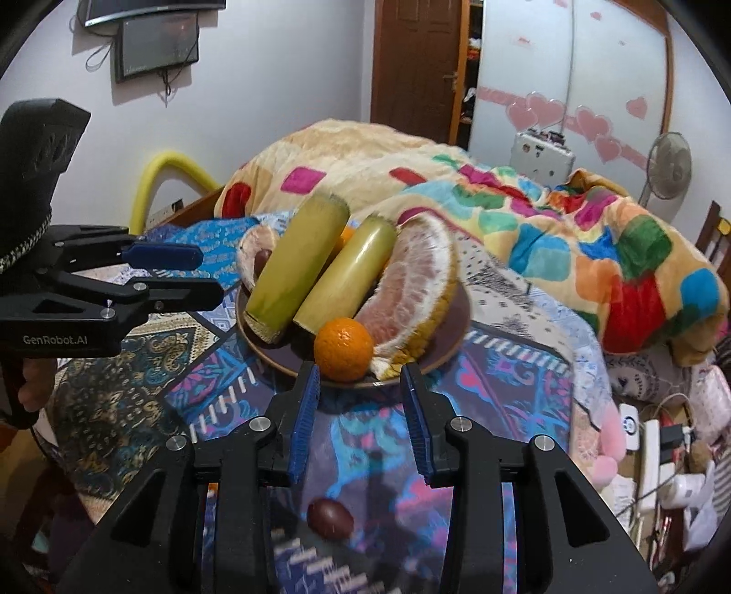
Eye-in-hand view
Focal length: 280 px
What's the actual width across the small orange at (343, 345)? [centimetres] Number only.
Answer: 3.4
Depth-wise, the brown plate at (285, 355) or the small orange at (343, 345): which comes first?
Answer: small orange
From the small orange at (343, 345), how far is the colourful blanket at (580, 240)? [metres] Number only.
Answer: 0.609
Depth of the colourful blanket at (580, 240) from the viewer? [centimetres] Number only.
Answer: 46.6
